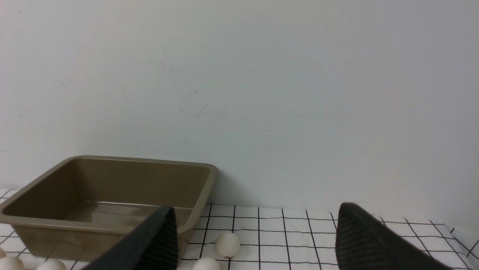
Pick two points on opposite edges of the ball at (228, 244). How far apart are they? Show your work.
Real size ≈ 3.9 cm
Edges: (216, 241), (239, 248)
Apparent size = √((239 − 216)² + (248 − 241)²) = 24 px
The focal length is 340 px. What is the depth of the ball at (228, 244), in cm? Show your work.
Depth = focal length × real size ÷ apparent size = 340 × 3.9 ÷ 24 = 55.2 cm
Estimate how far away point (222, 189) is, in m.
0.683
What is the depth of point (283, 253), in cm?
56.1
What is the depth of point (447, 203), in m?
0.646
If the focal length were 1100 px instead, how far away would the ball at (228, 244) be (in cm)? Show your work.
Depth = focal length × real size ÷ apparent size = 1100 × 3.9 ÷ 24 = 178.8 cm
